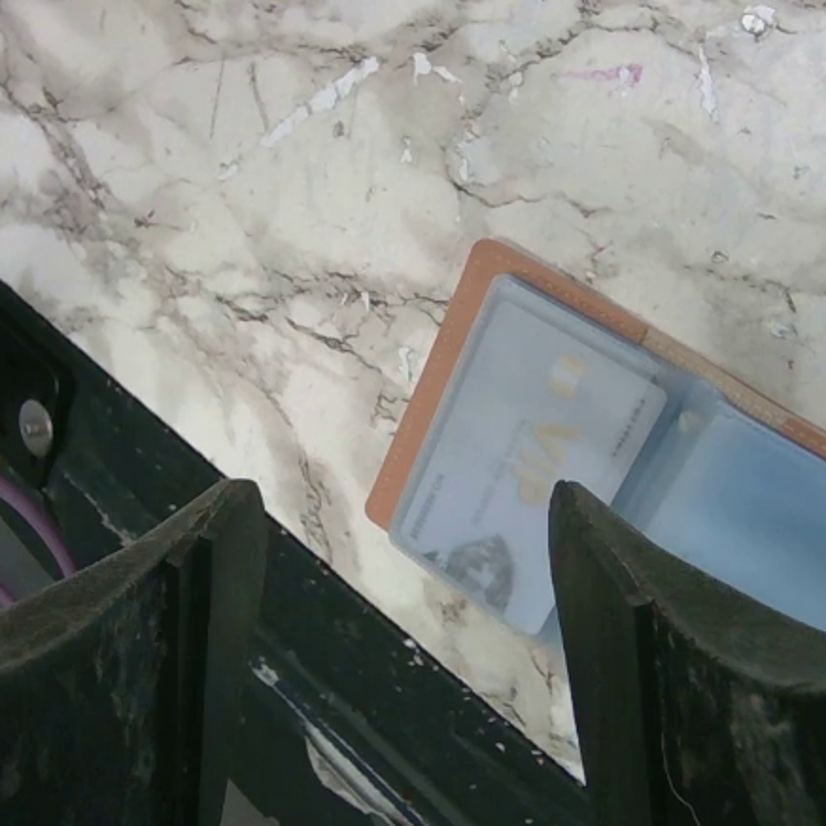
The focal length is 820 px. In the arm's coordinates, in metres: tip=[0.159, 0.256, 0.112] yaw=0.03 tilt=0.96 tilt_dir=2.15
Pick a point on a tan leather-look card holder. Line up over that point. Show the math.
Tan leather-look card holder: at (685, 465)
Spot straight below the gripper: (613, 436)
Gap right in the picture ≈ 0.020 m
Gap up in the picture ≈ -0.007 m
Picture right, in the arm's axes = (cos(yaw), sin(yaw)) = (cos(0.03), sin(0.03)) = (1.000, 0.030)
Picture up, in the arm's axes = (-sin(yaw), cos(yaw)) = (-0.030, 1.000)
Move = gap right × picture right + gap up × picture up = 0.020 × (1.000, 0.030) + (-0.007) × (-0.030, 1.000) = (0.020, -0.006) m
New position = tip + move = (0.159, 0.256) + (0.020, -0.006) = (0.179, 0.250) m
Distance to move = √(0.020² + (-0.006)²) = 0.021 m
Lined up before moving (within 0.02 m)? 0.021 ≥ 0.02, so no
